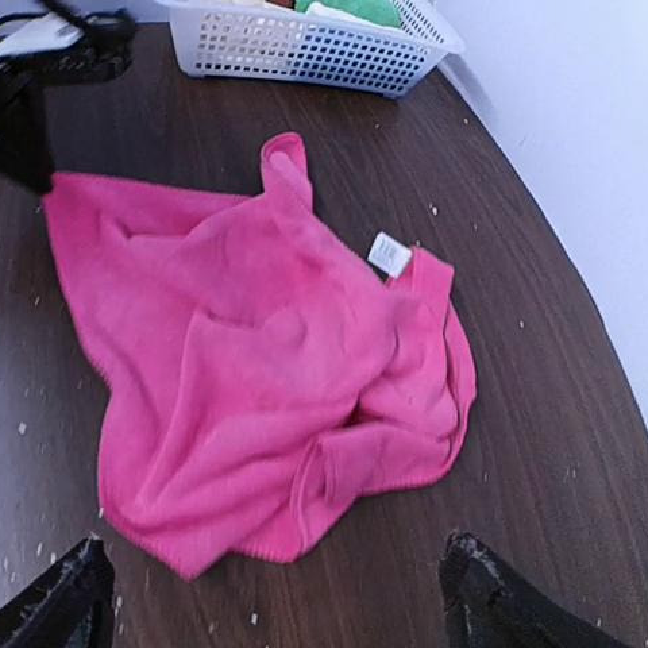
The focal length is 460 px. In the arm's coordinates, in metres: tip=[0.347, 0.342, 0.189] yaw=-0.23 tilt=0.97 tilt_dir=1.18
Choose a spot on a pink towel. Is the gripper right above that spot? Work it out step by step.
Pink towel: pixel (286, 385)
Going straight down, the gripper lands at: (212, 567)
Error right in the picture ≈ 0.038 m
Error up in the picture ≈ 0.104 m
Picture right, in the arm's axes = (cos(yaw), sin(yaw)) = (cos(-0.23), sin(-0.23)) = (0.974, -0.228)
Picture up, in the arm's axes = (-sin(yaw), cos(yaw)) = (0.228, 0.974)
Move = error right × picture right + error up × picture up = 0.038 × (0.974, -0.228) + 0.104 × (0.228, 0.974) = (0.061, 0.093) m
New position = tip + move = (0.347, 0.342) + (0.061, 0.093) = (0.408, 0.435) m
Length of the move = √(0.061² + 0.093²) = 0.111 m
Lined up (within 0.02 m)? 0.111 ≥ 0.02, so no
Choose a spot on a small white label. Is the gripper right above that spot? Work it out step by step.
Small white label: pixel (389, 255)
Going straight down, the gripper lands at: (212, 567)
Error right in the picture ≈ 0.131 m
Error up in the picture ≈ 0.230 m
Picture right, in the arm's axes = (cos(yaw), sin(yaw)) = (cos(-0.23), sin(-0.23)) = (0.974, -0.228)
Picture up, in the arm's axes = (-sin(yaw), cos(yaw)) = (0.228, 0.974)
Move = error right × picture right + error up × picture up = 0.131 × (0.974, -0.228) + 0.230 × (0.228, 0.974) = (0.180, 0.194) m
New position = tip + move = (0.347, 0.342) + (0.180, 0.194) = (0.527, 0.536) m
Length of the move = √(0.180² + 0.194²) = 0.265 m
Lined up (within 0.02 m)? 0.265 ≥ 0.02, so no
